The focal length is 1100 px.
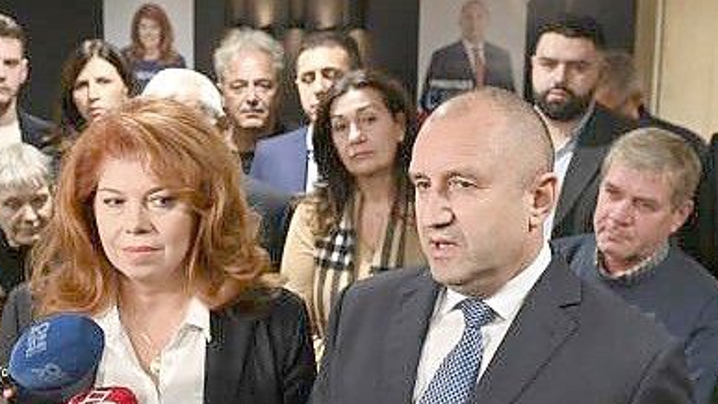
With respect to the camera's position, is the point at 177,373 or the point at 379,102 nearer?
the point at 177,373

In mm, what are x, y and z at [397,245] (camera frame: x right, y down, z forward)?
(116, 132, 3326)

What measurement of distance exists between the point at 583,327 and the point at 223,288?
701 millimetres

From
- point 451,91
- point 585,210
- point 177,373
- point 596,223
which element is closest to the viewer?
point 177,373

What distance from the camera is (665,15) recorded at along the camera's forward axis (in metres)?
6.01

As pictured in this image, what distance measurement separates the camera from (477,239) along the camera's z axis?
1.97 meters

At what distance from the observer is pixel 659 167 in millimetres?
2988

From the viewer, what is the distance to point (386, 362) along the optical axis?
2.00 meters

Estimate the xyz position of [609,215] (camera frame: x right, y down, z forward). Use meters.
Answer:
(0.67, 0.04, 2.98)

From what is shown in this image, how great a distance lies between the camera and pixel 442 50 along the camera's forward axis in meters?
6.42

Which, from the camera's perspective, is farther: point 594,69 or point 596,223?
point 594,69

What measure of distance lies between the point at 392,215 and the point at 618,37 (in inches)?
122

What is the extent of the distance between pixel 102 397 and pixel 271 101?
2921mm

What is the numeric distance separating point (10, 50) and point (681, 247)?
8.82ft

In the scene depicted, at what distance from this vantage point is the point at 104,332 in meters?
2.15

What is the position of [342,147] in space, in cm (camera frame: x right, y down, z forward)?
(-5, -17, 342)

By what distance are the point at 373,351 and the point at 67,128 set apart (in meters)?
2.66

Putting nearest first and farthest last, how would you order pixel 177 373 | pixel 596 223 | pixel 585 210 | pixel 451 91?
pixel 177 373, pixel 596 223, pixel 585 210, pixel 451 91

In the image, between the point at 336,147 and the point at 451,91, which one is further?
the point at 451,91

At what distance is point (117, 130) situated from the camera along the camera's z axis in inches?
83.1

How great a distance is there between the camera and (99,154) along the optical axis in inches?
84.0

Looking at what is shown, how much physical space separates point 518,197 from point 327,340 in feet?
1.57

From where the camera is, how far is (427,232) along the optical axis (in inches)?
78.8
